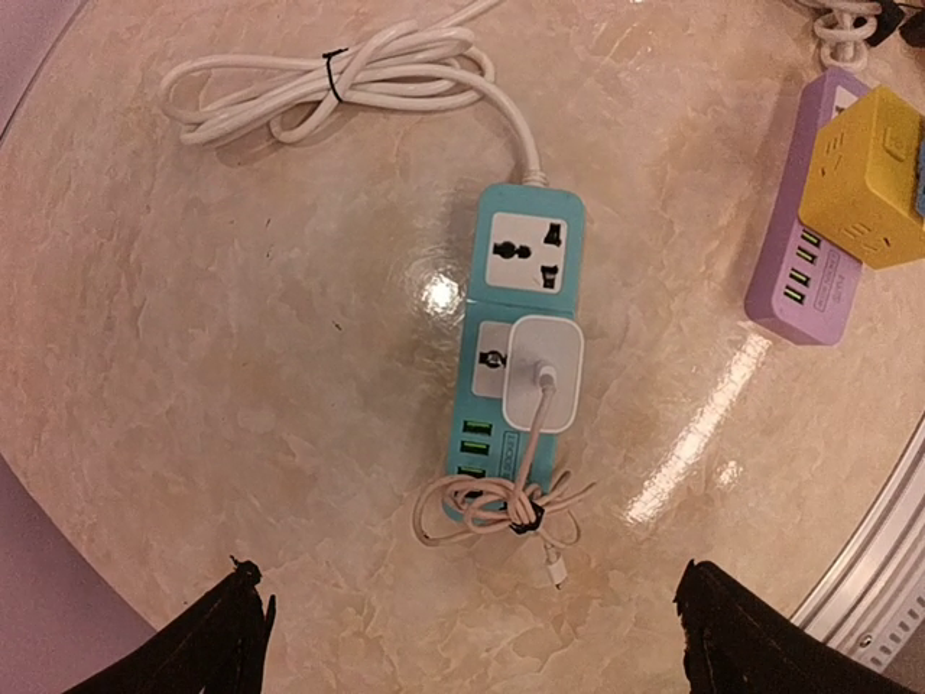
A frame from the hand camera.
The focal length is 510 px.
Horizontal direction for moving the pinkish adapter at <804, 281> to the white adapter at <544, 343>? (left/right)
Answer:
Left
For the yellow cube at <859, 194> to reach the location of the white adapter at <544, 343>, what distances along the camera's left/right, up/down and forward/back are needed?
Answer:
Left by 5.3 inches, down by 2.4 inches and forward by 0.9 inches
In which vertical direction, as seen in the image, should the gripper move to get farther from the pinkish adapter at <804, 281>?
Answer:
Down
